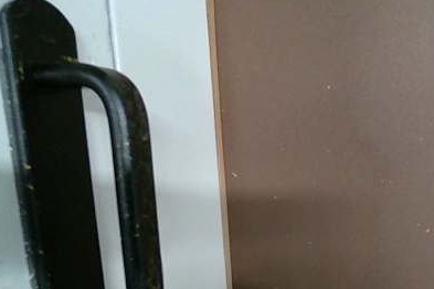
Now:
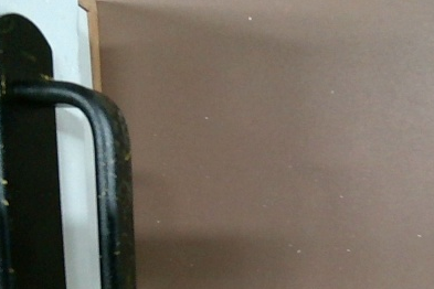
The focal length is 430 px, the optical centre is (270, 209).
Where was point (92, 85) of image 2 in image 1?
[209, 56]
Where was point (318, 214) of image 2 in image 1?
out of view
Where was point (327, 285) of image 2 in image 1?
out of view
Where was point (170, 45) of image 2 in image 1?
[289, 9]
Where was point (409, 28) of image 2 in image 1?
out of view
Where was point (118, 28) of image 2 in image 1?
out of view
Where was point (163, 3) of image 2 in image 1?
out of view
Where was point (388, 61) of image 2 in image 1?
out of view
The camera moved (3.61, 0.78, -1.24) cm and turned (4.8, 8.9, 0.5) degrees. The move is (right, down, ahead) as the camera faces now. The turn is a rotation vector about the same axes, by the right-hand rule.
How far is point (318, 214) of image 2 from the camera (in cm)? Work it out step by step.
In image 1: out of view, so can't triangulate
Estimated depth ≈ 28.2 cm
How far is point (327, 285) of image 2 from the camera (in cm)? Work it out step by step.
In image 1: out of view, so can't triangulate
Estimated depth ≈ 28.6 cm
